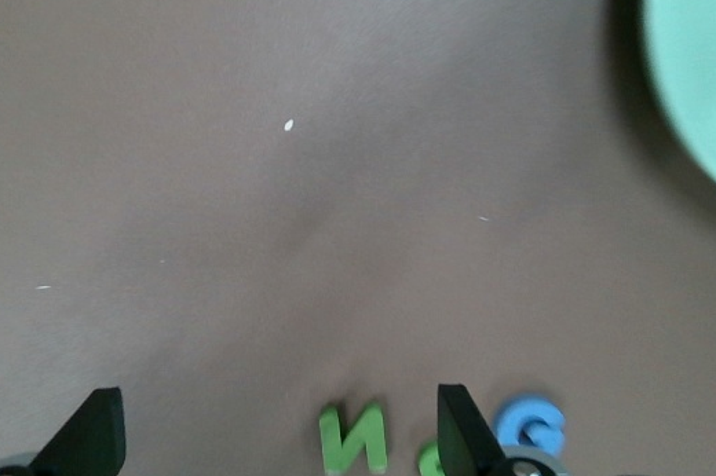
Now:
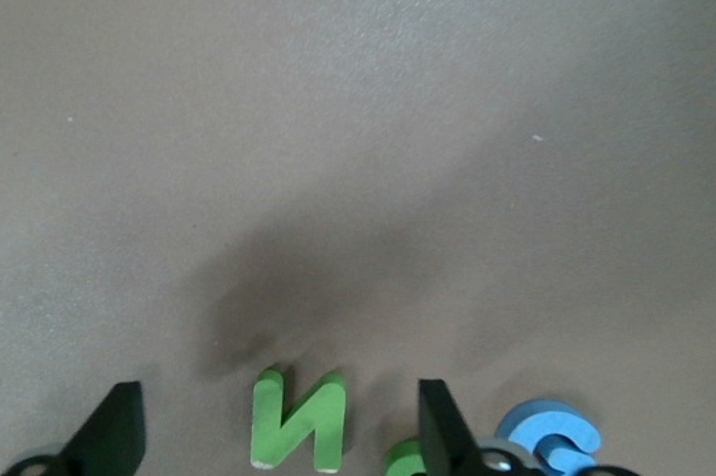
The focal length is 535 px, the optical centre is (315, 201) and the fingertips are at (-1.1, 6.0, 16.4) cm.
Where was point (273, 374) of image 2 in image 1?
[330, 410]
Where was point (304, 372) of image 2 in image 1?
[351, 404]
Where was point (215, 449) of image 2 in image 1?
[298, 468]
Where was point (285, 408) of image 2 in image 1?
[342, 432]
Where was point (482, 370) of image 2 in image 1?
[474, 380]
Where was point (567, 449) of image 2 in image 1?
[543, 428]
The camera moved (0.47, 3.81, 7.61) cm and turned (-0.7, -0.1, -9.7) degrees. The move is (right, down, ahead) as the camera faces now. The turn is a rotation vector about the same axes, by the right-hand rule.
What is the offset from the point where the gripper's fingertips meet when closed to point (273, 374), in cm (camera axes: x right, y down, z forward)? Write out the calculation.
In image 1: (330, 410)
Lens distortion: small
With the camera's turn undone = (330, 410) rotated by (0.7, 0.1, 9.7) degrees = (296, 402)
Shift in y = 402 − 374 = 28 px
Pixels from centre = 402 − 201 = 201 px
Depth = (focal length × move down − pixels from centre × move ahead) ÷ shift = (535 × 3.81 − 201 × 7.61) ÷ 28 = (2038.35 − 1529.61) ÷ 28 = 508.74 ÷ 28 = 18.2 cm
Right of the camera = (x − centre x) × depth ÷ focal length = (273 − 315) × 18.2 ÷ 535 = -1.4 cm
Down from the camera = (y − centre y) × depth ÷ focal length = (374 − 201) × 18.2 ÷ 535 = 5.9 cm
Offset = (right, down, depth) − fingertips = (-1.4, 5.9, 18.2) − (-1.1, 6.0, 16.4) = (-0.3, -0.1, 1.8) cm
Would closing now pinch that exact spot? no
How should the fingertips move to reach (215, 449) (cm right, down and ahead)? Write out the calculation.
In image 1: (298, 468)
Lens distortion: small
With the camera's turn undone = (298, 468) rotated by (0.7, 0.1, 9.7) degrees = (255, 453)
Shift in x = 255 − 215 = 40 px
Pixels from centre = 255 − 315 = -60 px
Depth = (focal length × move right − pixels from centre × move ahead) ÷ shift = (535 × 0.47 − (-60) × 7.61) ÷ 40 = (251.45 − (-456.6)) ÷ 40 = 708.05 ÷ 40 = 17.7 cm
Right of the camera = (x − centre x) × depth ÷ focal length = (215 − 315) × 17.7 ÷ 535 = -3.3 cm
Down from the camera = (y − centre y) × depth ÷ focal length = (449 − 201) × 17.7 ÷ 535 = 8.2 cm
Offset = (right, down, depth) − fingertips = (-3.3, 8.2, 17.7) − (-1.1, 6.0, 16.4) = (-2.2, 2.2, 1.3) cm
Would closing now pinch that exact spot? no
